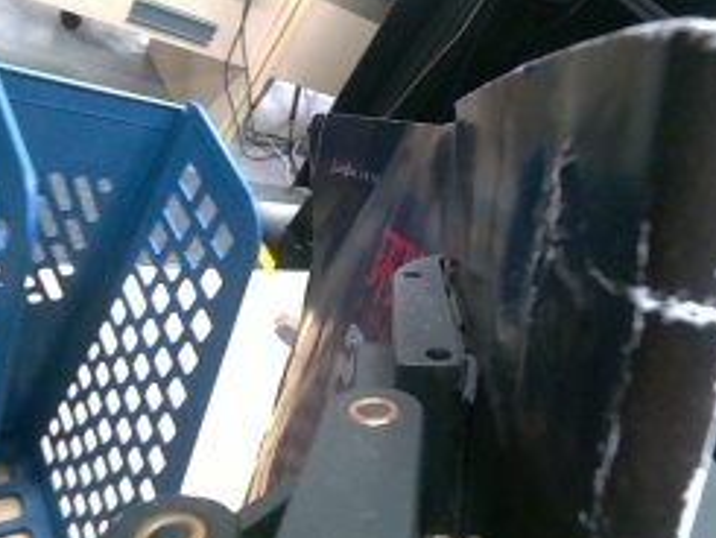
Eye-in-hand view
1. distance camera pixel (273, 214)
Use cm.
193.5 cm
2. Taking depth into account, what's the distance between pixel (191, 317) and pixel (273, 214) in cm?
167.2 cm
3. What distance is pixel (214, 486) from the camera at in cm?
47.8 cm
4. Looking at this photo, what's the depth of pixel (45, 59) in cm?
191.3 cm
